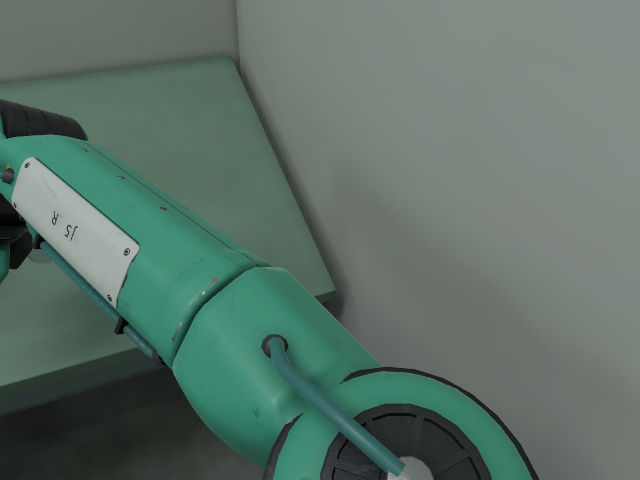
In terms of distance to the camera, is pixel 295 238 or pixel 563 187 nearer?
pixel 563 187

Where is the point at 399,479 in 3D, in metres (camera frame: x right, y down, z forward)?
(0.025, 0.076, 0.143)

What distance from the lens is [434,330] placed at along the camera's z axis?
1.440 feet

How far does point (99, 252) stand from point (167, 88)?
731 millimetres

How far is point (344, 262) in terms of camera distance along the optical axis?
0.649 m

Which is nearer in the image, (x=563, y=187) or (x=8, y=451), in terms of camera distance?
(x=563, y=187)

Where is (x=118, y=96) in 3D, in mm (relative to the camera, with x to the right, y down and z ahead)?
(-385, -274, 866)

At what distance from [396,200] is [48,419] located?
1268mm

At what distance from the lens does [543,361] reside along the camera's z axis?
303 mm

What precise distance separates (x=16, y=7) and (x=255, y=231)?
580mm

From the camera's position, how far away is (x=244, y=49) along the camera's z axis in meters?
0.935

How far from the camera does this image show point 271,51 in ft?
2.453

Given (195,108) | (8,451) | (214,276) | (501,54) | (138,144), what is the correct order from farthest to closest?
(8,451)
(195,108)
(138,144)
(501,54)
(214,276)

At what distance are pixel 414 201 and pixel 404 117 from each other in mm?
76

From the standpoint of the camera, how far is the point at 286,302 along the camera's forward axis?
0.707 feet

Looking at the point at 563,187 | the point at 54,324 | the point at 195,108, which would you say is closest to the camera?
the point at 563,187

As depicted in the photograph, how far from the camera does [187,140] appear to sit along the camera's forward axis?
0.807 metres

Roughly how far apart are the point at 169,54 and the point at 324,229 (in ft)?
1.774

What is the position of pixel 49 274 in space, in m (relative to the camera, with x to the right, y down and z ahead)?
(-0.371, 0.047, 0.622)

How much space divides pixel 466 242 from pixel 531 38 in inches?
6.05

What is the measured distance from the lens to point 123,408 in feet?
4.212

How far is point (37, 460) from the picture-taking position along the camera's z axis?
1.188 metres

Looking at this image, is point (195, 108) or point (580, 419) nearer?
point (580, 419)
